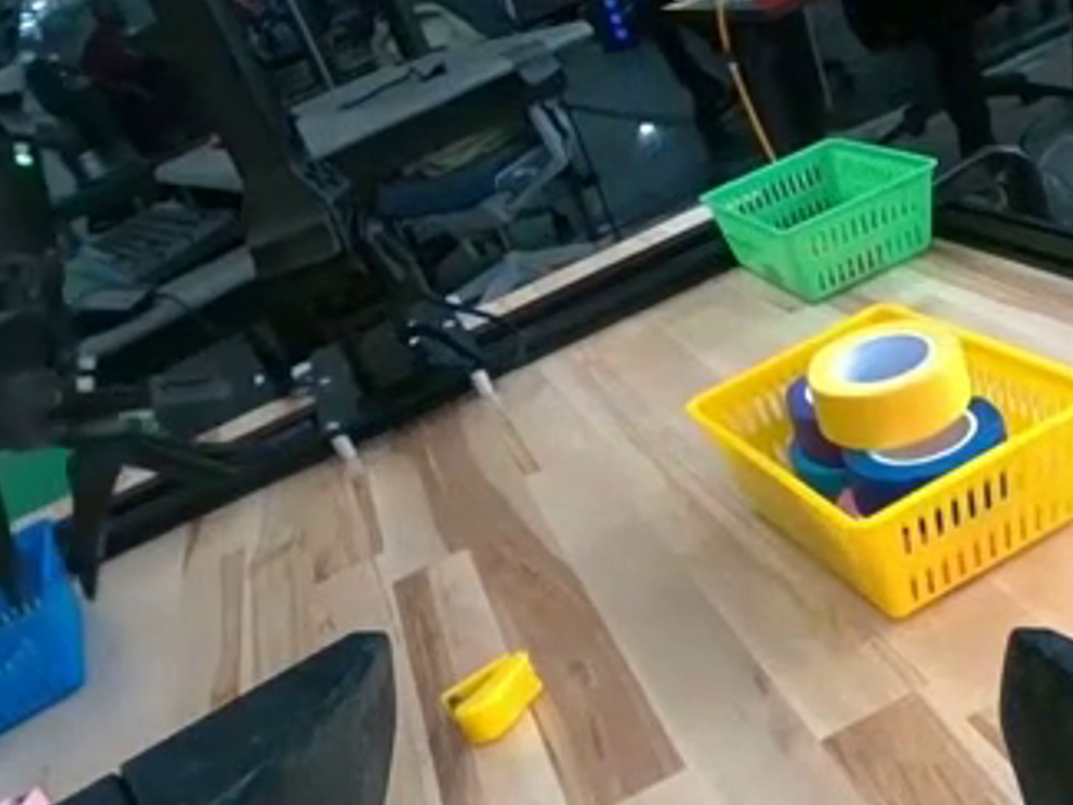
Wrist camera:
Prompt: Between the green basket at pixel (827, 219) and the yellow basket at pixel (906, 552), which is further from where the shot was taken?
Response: the green basket

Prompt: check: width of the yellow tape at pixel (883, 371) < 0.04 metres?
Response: no

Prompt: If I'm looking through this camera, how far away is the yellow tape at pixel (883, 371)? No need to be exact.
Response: about 0.43 metres

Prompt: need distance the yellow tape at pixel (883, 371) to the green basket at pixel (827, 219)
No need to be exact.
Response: about 0.26 metres

